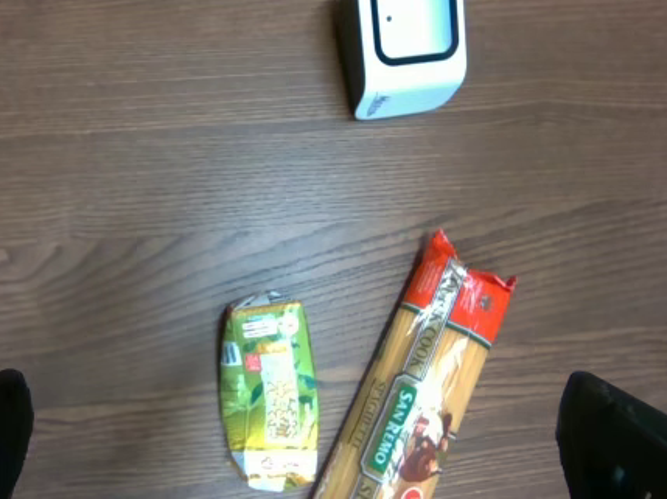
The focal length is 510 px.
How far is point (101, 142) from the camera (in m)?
0.411
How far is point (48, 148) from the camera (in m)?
0.404
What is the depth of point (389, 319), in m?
0.431
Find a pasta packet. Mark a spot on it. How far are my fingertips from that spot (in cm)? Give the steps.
Where the fingertips would meet: pixel (284, 399), depth ~ 9.5 cm
Pasta packet: pixel (415, 390), depth ~ 38.5 cm
Ahead = object depth - fingertip depth = 38.5 - 9.5 = 29.0 cm
Right of the fingertips ~ 9.7 cm
Down from the fingertips ~ 9.6 cm
Straight-line distance = sqrt(ahead**2 + right**2 + down**2) = sqrt(29.0**2 + 9.7**2 + 9.6**2) = 32.1 cm
